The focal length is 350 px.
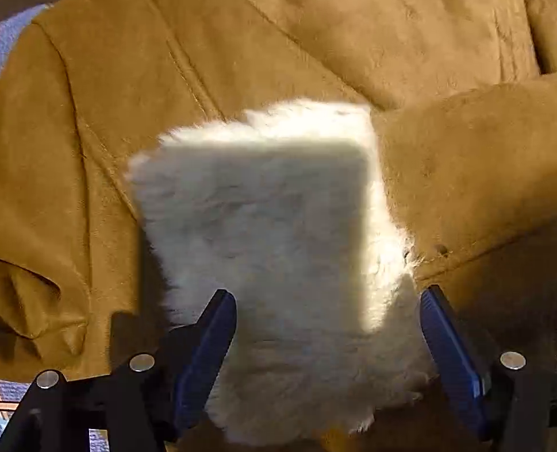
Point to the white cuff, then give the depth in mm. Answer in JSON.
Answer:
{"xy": [284, 251], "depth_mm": 138}

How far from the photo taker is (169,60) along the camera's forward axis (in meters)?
0.156

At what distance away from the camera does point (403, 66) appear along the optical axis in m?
0.163

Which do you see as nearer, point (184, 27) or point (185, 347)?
point (185, 347)

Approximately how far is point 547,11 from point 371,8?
0.167 metres

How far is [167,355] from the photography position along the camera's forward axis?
8.6 centimetres

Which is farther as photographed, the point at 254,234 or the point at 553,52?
the point at 553,52

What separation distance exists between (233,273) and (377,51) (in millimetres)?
130

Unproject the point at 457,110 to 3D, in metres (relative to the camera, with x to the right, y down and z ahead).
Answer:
(0.074, -0.048, 0.129)

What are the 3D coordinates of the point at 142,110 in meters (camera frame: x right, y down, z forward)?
(-0.067, -0.053, 0.155)

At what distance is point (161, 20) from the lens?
0.157 m

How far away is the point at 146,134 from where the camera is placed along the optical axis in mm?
155

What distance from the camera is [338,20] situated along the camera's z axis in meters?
0.160

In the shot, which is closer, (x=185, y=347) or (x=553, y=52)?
(x=185, y=347)

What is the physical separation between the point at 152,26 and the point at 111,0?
41 mm

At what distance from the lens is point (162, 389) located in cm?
7.6

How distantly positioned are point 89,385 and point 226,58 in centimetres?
14.8

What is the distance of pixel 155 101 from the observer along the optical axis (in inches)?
6.10
